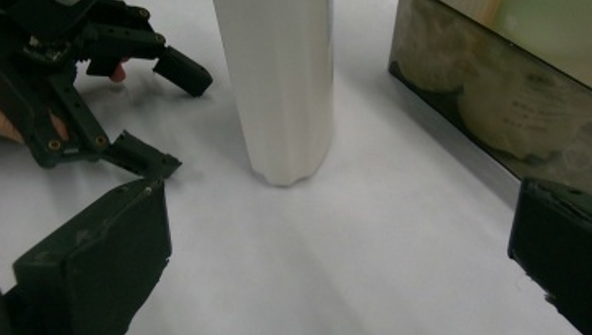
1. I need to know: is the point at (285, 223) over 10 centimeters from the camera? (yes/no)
yes
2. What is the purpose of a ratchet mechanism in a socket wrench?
It allows the handle to turn the fastener in one direction while swinging back freely in the other.
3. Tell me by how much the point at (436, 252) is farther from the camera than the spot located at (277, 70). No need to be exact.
3 centimeters
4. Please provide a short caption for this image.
Gripper's view of a white tabletop
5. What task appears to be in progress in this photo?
Possibly grasping a tabletop object
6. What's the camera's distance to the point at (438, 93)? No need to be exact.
25 centimeters
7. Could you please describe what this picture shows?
Dark gripper jaws frame a white surface holding a pale, upright object with a scalloped base, with a black mechanical gripper at the left and part of a box-like item with a printed side at the right.
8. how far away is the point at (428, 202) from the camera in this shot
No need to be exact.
22 centimeters
